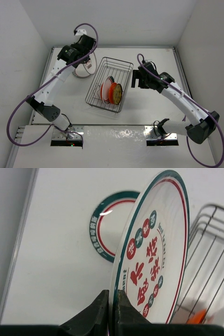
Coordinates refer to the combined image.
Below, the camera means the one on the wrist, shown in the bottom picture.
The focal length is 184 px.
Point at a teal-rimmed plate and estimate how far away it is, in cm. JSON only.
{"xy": [108, 220], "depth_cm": 49.8}
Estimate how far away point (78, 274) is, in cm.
50.3
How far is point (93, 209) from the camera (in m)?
0.51
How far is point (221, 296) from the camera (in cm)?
44.1
